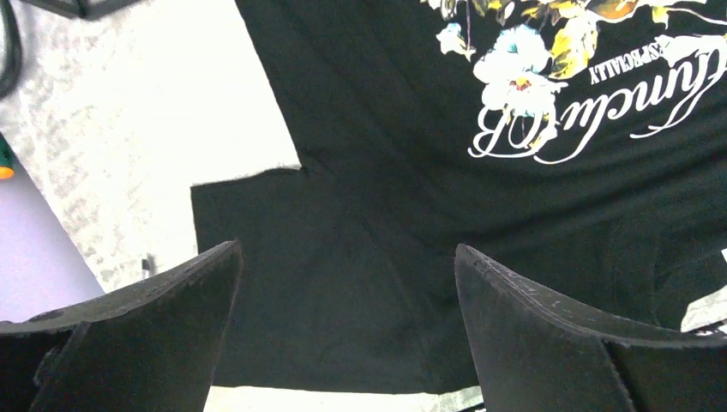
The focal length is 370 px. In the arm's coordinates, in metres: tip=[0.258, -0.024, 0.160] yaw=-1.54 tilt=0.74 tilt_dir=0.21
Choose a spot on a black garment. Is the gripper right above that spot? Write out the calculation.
Black garment: at (604, 222)
Where the gripper would land: (384, 202)
Gap right in the picture ≈ 0.162 m
Gap up in the picture ≈ -0.010 m
Picture right, in the arm's axes = (cos(yaw), sin(yaw)) = (cos(-1.54), sin(-1.54)) = (0.031, -1.000)
Picture up, in the arm's axes = (-sin(yaw), cos(yaw)) = (1.000, 0.031)
Move = gap right · picture right + gap up · picture up = 0.162 · (0.031, -1.000) + (-0.010) · (1.000, 0.031) = (-0.005, -0.162) m
Target = tip + move = (0.258, -0.024) + (-0.005, -0.162) = (0.253, -0.186) m
Length of the move = √((-0.005)² + (-0.162)²) = 0.162 m
Lined up (within 0.02 m)? 0.162 ≥ 0.02, so no
